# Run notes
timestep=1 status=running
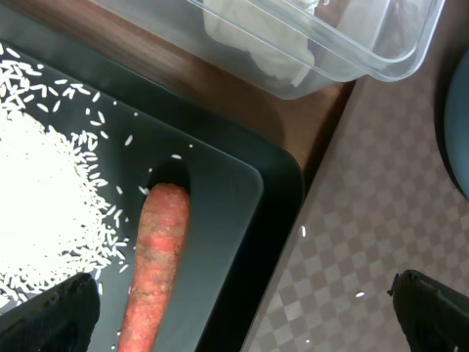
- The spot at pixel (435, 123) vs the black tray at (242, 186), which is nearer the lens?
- the black tray at (242, 186)
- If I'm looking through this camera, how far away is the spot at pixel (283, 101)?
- ~22.5 centimetres
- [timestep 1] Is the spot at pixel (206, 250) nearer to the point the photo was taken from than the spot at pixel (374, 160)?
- yes
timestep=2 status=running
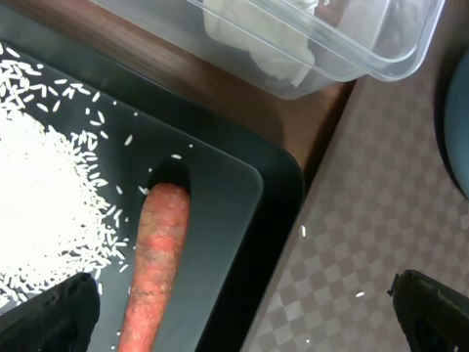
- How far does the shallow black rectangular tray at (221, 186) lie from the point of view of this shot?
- ~20.9 centimetres
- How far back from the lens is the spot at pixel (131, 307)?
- ~17.6 centimetres
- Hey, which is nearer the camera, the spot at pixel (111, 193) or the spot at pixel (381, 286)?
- the spot at pixel (111, 193)
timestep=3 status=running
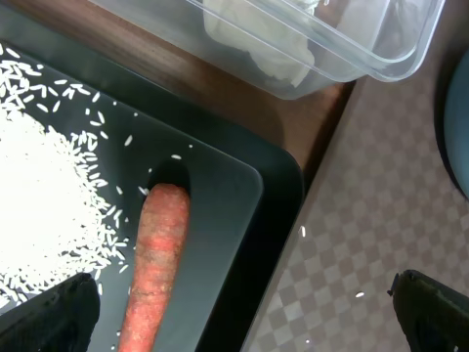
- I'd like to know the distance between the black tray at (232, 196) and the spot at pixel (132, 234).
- ~6.7 centimetres
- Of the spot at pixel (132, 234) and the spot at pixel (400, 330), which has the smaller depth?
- the spot at pixel (132, 234)
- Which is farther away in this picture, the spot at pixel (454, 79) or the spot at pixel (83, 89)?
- the spot at pixel (454, 79)
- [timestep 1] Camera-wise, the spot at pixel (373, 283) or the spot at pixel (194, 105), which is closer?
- the spot at pixel (194, 105)
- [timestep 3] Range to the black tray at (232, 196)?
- ~21.1 centimetres
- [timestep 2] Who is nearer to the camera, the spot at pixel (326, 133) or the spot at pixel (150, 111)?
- the spot at pixel (150, 111)
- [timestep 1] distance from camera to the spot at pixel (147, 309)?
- ~17.4 centimetres
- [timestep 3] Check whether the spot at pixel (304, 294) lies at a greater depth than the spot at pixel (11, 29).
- yes
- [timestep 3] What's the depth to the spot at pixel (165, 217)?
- ~17.3 centimetres
